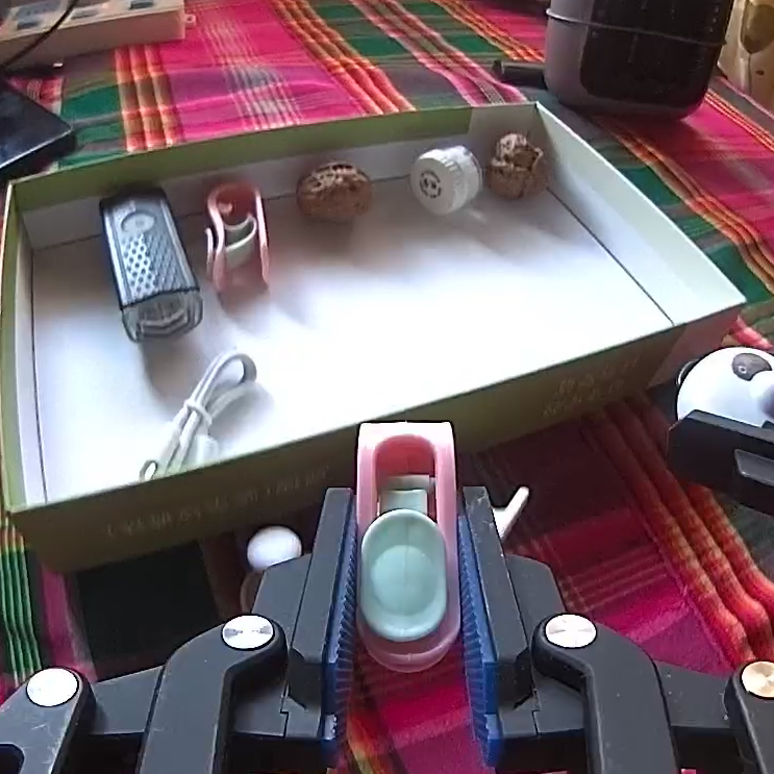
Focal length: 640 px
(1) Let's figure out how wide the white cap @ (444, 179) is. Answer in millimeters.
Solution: My estimate is 32 millimeters.
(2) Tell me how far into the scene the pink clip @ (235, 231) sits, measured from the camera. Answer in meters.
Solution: About 0.231 meters from the camera.
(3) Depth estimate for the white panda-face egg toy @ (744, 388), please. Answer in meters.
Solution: Roughly 0.152 meters from the viewpoint.
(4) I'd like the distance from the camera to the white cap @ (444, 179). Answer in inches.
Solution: 10.2 inches.
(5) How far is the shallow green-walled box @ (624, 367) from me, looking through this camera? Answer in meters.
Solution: Roughly 0.196 meters.
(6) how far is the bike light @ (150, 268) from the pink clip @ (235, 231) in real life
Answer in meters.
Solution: Straight line: 0.042 meters.
